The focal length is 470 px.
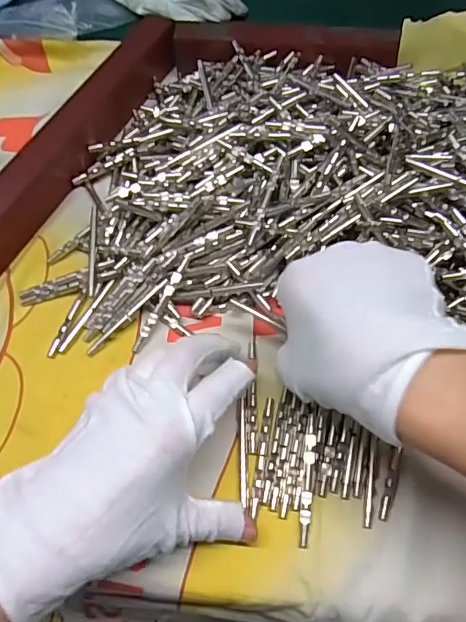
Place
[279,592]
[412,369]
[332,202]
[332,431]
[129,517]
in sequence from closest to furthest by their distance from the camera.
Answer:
[412,369] < [129,517] < [279,592] < [332,431] < [332,202]

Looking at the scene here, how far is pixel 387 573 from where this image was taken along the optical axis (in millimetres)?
243

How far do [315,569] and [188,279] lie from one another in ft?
0.606

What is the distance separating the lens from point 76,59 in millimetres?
431

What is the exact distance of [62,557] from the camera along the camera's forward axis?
0.191 metres

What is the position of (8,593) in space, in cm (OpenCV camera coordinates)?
(-8.7, 11.0, 18.4)

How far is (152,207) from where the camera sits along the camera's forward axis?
319 mm

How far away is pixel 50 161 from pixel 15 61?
156 mm

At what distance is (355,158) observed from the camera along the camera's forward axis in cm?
30.4

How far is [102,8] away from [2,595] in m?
0.492

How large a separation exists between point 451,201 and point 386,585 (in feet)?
0.731

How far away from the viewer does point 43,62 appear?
427 mm

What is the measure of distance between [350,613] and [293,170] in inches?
9.93

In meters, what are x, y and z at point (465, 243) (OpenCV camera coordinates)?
(0.139, -0.040, 0.282)

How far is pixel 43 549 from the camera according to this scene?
192mm

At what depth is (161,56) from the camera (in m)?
0.405

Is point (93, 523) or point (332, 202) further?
point (332, 202)

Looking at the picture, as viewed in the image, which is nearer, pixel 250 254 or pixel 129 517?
pixel 129 517

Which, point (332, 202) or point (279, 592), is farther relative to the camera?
point (332, 202)

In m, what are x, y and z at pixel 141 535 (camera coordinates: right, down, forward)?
(-0.041, 0.100, 0.210)

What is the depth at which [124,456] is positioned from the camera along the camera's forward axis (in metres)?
0.210

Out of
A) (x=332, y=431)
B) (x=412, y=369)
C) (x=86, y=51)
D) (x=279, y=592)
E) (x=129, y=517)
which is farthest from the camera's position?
(x=86, y=51)

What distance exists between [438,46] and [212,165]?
21.3 centimetres
